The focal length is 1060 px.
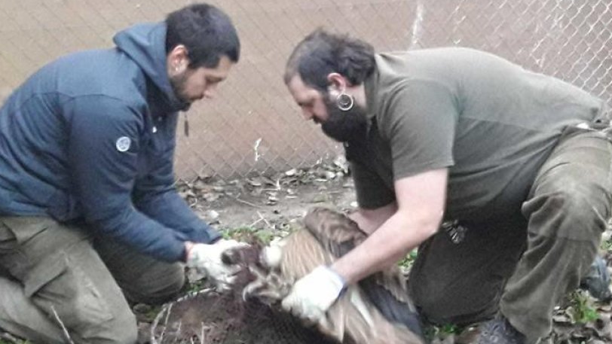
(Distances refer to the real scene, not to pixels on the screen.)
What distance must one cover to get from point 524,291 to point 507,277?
53 centimetres

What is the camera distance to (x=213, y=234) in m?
4.79

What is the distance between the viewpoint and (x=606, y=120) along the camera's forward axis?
463cm

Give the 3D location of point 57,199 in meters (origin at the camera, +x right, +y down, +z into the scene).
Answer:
(-1.02, 0.11, 4.36)

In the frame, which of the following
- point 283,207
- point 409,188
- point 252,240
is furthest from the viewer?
point 283,207

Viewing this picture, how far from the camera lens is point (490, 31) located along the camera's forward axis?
7102 millimetres

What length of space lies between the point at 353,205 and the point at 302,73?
235 centimetres

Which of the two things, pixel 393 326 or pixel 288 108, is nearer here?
pixel 393 326

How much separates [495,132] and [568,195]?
1.35 feet

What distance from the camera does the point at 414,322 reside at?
168 inches

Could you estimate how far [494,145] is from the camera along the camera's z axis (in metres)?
4.36

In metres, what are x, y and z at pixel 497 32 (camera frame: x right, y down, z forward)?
(1.27, -0.93, 7.13)

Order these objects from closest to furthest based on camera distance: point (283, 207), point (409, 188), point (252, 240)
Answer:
point (409, 188), point (252, 240), point (283, 207)

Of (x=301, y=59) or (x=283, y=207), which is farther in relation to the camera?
(x=283, y=207)

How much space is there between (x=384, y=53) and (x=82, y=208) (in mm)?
1400

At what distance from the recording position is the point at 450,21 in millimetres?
6929

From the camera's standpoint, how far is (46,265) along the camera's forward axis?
14.5ft

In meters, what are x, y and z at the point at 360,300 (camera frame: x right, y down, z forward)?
(0.22, 0.51, 4.19)

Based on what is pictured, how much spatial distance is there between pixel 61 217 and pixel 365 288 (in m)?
1.30

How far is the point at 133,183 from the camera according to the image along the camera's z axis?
14.0ft

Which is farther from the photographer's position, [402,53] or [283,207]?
[283,207]

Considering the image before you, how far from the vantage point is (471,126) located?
430cm

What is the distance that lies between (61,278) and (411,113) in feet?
5.32
